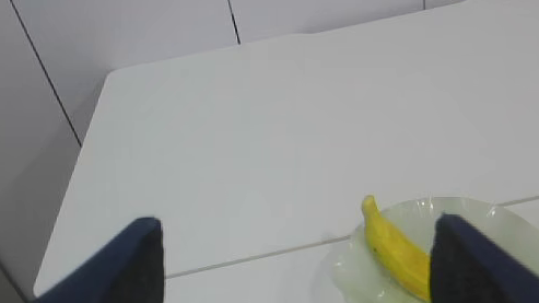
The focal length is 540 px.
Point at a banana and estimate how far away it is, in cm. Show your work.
Pixel: (398, 255)
Edge pixels: (382, 264), (408, 239)
Size in the image = √((408 - 382)² + (264 - 239)²) = 36 px
Real size ≈ 3.7 cm
Distance from the camera = focal length × real size / size in the image = 540 × 3.7 / 36 = 55.5 cm
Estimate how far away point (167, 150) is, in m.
0.866
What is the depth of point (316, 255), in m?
0.626
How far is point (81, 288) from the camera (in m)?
0.087
